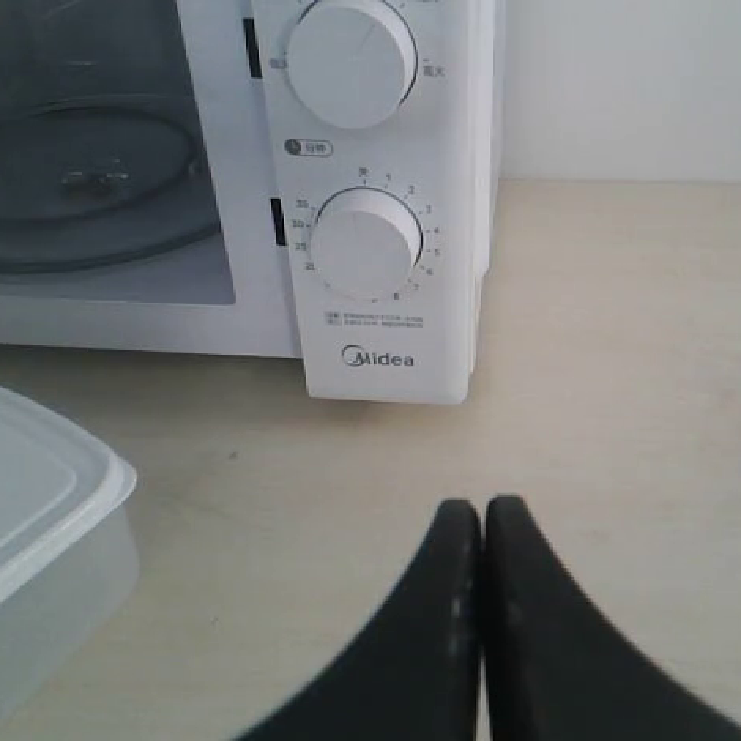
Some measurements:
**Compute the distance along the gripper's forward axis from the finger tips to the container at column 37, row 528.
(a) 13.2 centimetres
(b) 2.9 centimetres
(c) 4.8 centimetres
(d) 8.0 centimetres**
a

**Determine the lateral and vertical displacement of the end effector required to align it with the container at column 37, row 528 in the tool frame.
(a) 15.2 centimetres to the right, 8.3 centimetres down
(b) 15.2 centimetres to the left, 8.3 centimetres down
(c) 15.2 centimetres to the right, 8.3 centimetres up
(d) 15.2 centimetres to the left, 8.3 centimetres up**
b

